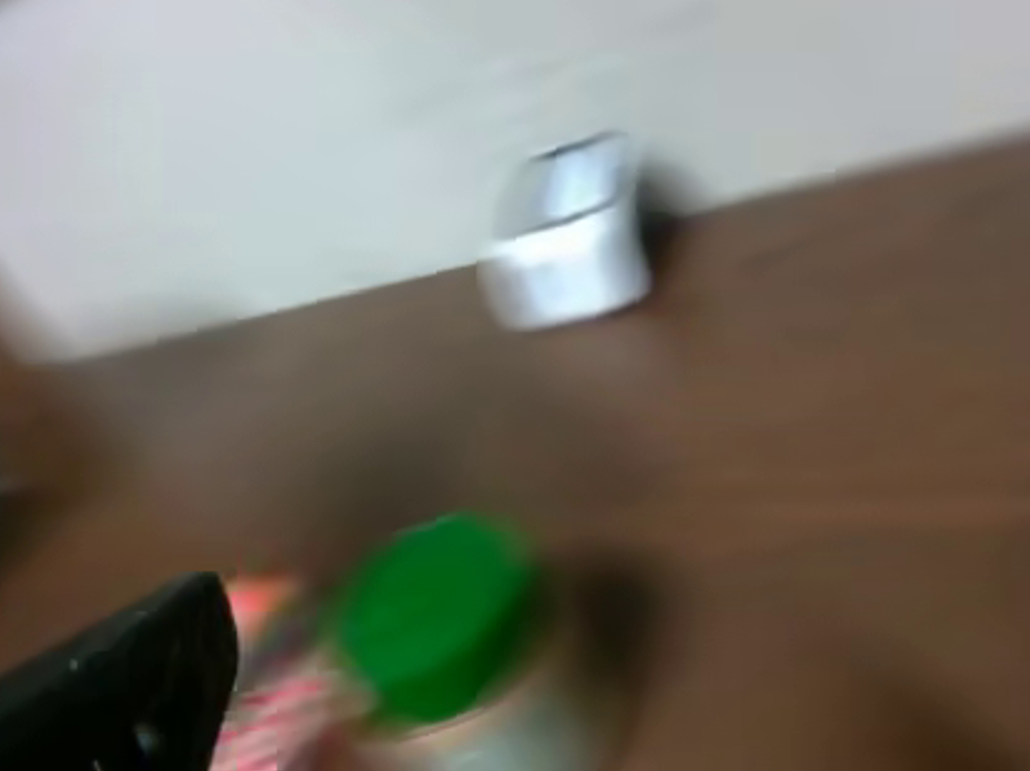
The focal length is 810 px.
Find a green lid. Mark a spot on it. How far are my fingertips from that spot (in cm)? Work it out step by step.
Where the fingertips would meet: pixel (627, 635), depth ≈ 9.5 cm
Green lid: pixel (432, 620), depth ≈ 23.6 cm
Forward = object depth - fingertip depth = 23.6 - 9.5 = 14.1 cm
Right of the fingertips ≈ -5.7 cm
Down from the fingertips ≈ 4.8 cm
Straight-line distance = √(forward² + right² + down²) = √(14.1² + (-5.7)² + 4.8²) = 15.9 cm
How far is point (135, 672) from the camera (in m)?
0.076
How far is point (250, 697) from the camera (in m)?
0.324
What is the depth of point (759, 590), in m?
0.304
